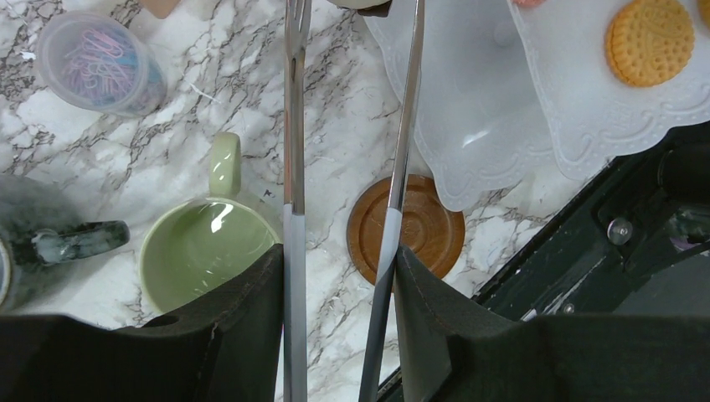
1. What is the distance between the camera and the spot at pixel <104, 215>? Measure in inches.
Approx. 11 inches.
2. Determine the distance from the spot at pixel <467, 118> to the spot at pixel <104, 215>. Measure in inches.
Approx. 12 inches.
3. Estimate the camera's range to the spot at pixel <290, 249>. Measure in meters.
Approx. 0.13 meters.
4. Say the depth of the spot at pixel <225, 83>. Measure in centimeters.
Approx. 29 centimeters.
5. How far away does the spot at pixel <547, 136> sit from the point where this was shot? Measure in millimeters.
Approx. 336 millimeters.
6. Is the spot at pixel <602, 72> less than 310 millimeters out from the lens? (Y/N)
Y.
